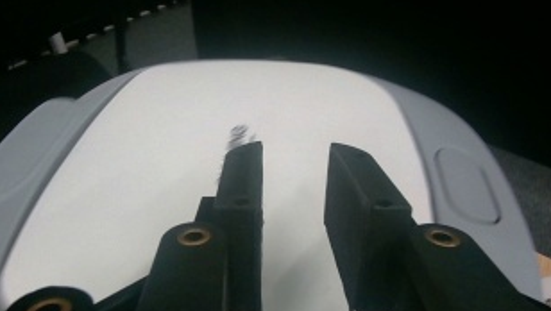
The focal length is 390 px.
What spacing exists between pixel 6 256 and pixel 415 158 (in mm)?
163

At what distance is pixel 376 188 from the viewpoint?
0.275ft

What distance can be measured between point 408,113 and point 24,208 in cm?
17.5

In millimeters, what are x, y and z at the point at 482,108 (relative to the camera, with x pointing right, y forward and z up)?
(656, 1262, 150)

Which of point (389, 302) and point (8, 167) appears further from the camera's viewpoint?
point (8, 167)

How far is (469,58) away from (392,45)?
229 millimetres

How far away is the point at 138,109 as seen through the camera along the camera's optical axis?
0.196 meters

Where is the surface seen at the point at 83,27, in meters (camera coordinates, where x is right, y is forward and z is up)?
(-1.000, 1.985, 0.665)

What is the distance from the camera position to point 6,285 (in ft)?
0.396

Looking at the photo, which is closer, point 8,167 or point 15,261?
point 15,261

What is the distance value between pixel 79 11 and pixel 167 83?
25.72 inches

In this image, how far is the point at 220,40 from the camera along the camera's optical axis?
139.1 centimetres

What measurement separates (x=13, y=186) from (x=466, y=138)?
197mm

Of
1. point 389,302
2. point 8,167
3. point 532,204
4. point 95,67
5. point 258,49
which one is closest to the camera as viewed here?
point 389,302

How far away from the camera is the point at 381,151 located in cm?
17.9

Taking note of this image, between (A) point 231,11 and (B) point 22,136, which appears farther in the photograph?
(A) point 231,11

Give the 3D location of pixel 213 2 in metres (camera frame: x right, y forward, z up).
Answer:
(-0.205, 1.284, 0.505)

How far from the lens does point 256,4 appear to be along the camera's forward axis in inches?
53.99

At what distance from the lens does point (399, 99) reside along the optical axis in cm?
20.7

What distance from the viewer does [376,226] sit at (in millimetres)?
78

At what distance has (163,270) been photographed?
63mm

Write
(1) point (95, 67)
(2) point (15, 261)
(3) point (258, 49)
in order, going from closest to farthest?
(2) point (15, 261) → (1) point (95, 67) → (3) point (258, 49)

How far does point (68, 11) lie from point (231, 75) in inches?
25.80
